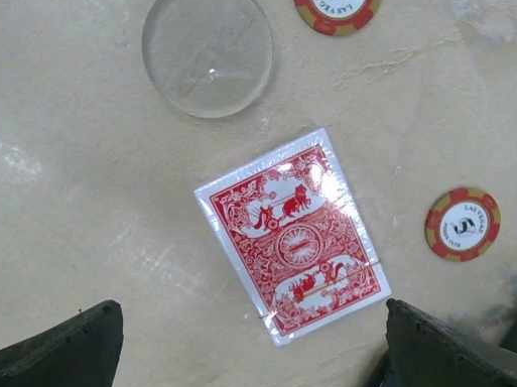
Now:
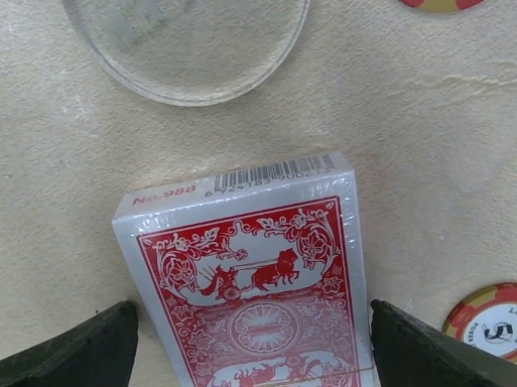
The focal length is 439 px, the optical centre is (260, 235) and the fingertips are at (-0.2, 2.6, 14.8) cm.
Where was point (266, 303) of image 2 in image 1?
[295, 226]
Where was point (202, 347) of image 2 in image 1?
[262, 269]
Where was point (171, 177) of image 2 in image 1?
[221, 167]
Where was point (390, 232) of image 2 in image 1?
[364, 171]
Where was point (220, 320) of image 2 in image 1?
[270, 246]
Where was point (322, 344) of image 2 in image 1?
[340, 249]
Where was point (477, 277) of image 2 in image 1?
[433, 190]
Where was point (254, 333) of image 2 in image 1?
[293, 250]
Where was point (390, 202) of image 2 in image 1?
[357, 150]
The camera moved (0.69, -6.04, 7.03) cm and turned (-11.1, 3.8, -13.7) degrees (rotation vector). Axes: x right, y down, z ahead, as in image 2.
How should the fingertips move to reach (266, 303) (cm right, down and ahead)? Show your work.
Same point in image 1: (295, 226)
Lens distortion: small
Corrected for the turn = (295, 226) rotated by (11.1, -3.8, 13.7) degrees = (278, 146)
Disparity in y = 146 - 303 = -157 px
Pixels from centre = 146 - 235 = -89 px
Depth = (focal length × move down - pixels from centre × move ahead) / disparity = (439 × (-6.04) - (-89) × 7.03) / (-157) = (-2651.56 - (-625.67)) / (-157) = -2025.89 / (-157) = 12.9 cm
Right of the camera = (x - centre x) × depth / focal length = (266 - 260) × 12.9 / 439 = 0.2 cm
Down from the camera = (y - centre y) × depth / focal length = (303 - 235) × 12.9 / 439 = 2.0 cm
Offset = (right, down, depth) - fingertips = (0.2, 2.0, 12.9) - (-0.2, 2.6, 14.8) = (0.4, -0.6, -1.9) cm
Is that point where the fingertips would close? no
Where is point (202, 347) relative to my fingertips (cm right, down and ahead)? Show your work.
Same point in image 1: (262, 269)
Lens distortion: small
Corrected for the turn = (262, 269) rotated by (11.1, -3.8, 13.7) degrees = (235, 180)
Disparity in y = 180 - 347 = -167 px
Pixels from centre = 180 - 235 = -55 px
Depth = (focal length × move down - pixels from centre × move ahead) / disparity = (439 × (-6.04) - (-55) × 7.03) / (-167) = (-2651.56 - (-386.65)) / (-167) = -2264.91 / (-167) = 13.6 cm
Right of the camera = (x - centre x) × depth / focal length = (202 - 260) × 13.6 / 439 = -1.8 cm
Down from the camera = (y - centre y) × depth / focal length = (347 - 235) × 13.6 / 439 = 3.5 cm
Offset = (right, down, depth) - fingertips = (-1.8, 3.5, 13.6) - (-0.2, 2.6, 14.8) = (-1.6, 0.9, -1.2) cm
Is that point where the fingertips would close? yes
